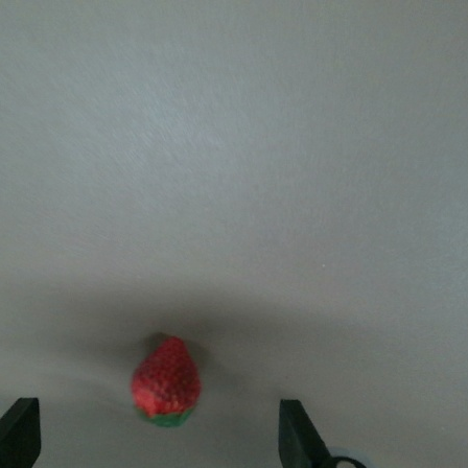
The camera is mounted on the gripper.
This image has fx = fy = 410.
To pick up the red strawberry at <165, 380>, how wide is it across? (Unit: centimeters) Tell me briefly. Width-wise, the red strawberry at <165, 380> comes in at 3.2 centimeters.
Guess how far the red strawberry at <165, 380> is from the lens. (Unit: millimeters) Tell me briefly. The camera sees the red strawberry at <165, 380> at a depth of 175 millimeters.
